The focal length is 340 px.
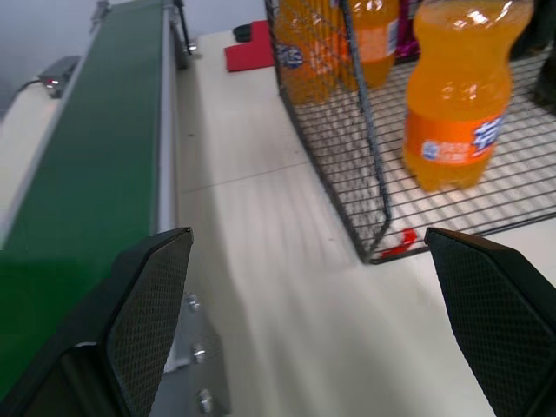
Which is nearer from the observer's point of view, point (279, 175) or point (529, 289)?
point (529, 289)

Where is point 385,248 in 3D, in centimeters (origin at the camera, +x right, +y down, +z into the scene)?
(7.3, 2.6, 23.3)

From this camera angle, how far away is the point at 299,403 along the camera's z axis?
175 mm

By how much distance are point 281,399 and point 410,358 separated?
0.234 ft

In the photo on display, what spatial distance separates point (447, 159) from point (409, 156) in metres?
0.029

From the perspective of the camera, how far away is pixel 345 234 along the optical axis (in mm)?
247

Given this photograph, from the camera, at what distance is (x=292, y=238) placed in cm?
25.2

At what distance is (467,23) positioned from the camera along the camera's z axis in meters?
0.184

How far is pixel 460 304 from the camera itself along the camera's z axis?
85mm

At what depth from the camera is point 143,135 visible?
24.1 centimetres

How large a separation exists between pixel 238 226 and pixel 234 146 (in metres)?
0.109

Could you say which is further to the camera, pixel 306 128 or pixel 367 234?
pixel 306 128

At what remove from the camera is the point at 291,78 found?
36.0 centimetres

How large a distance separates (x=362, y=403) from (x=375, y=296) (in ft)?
0.202

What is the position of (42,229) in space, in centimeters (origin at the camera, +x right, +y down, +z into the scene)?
(-12.7, 1.1, 18.3)

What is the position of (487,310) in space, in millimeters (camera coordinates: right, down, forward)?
(45, 22, 73)

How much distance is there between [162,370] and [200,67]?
482mm

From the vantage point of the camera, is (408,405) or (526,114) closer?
(408,405)

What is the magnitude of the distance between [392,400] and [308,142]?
225 mm

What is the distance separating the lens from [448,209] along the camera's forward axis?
0.250 metres

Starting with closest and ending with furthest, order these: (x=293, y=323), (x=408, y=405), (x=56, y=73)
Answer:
(x=408, y=405), (x=293, y=323), (x=56, y=73)

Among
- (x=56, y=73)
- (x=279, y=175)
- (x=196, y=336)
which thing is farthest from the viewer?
(x=56, y=73)

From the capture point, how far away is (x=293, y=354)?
0.633 ft
